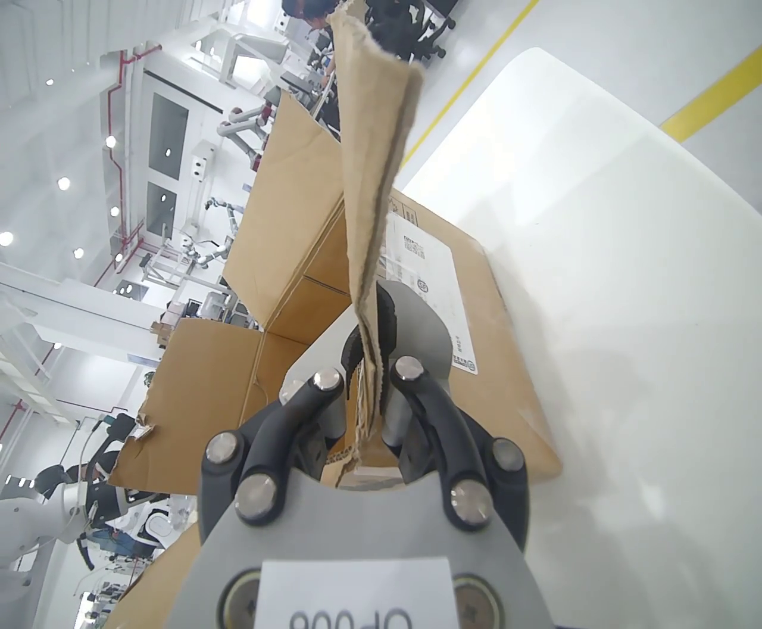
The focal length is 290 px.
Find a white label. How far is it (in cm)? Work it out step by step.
Position in the image: (411, 592)
Opposite edges: (258, 593), (453, 593)
Size in the image = 453 - 258 = 195 px
True size ≈ 3.7 cm
Distance from the camera = focal length * true size / size in the image = 290 * 3.7 / 195 = 5.5 cm
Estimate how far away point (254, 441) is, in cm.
7.3
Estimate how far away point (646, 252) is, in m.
0.18
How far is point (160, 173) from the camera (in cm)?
499.4
